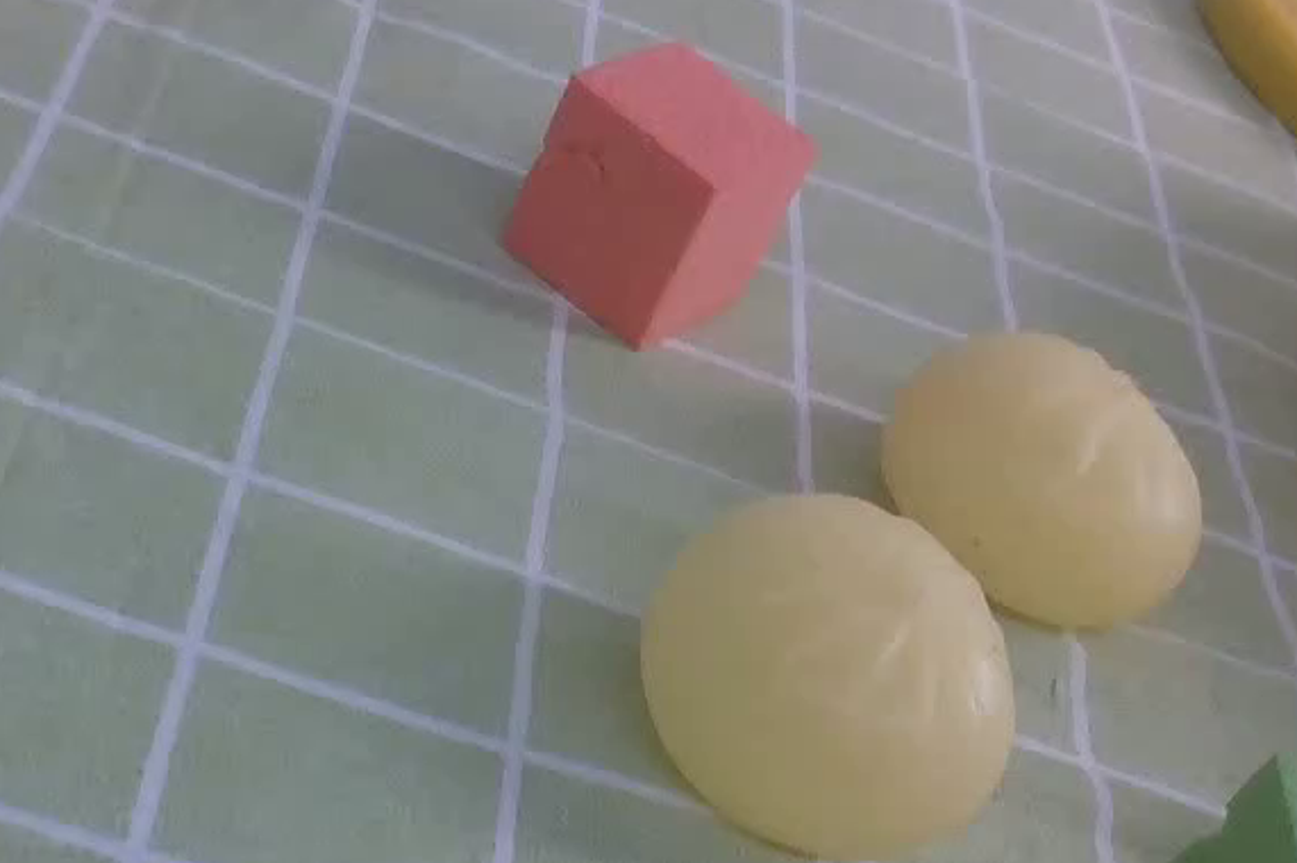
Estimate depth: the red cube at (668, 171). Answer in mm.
349
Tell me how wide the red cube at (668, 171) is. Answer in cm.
4.7
